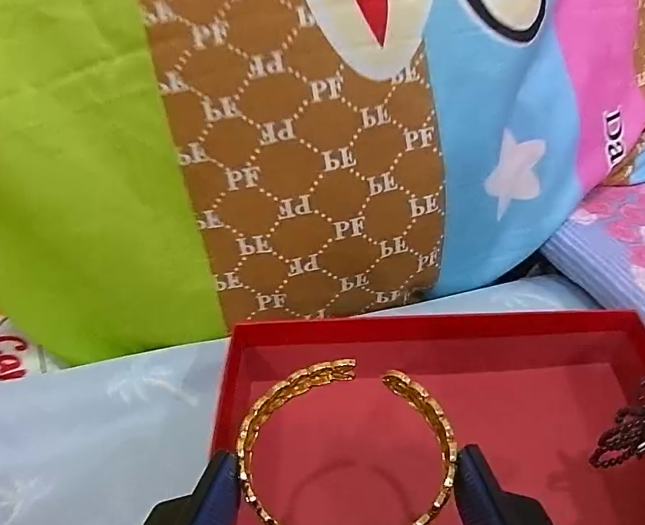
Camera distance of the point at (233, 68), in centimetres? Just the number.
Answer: 22.1
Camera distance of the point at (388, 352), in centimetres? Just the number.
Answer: 26.3
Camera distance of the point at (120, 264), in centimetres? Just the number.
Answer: 25.4
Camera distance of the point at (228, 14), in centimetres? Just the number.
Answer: 20.8
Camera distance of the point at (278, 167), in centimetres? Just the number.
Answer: 24.7
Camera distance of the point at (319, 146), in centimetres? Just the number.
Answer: 24.6
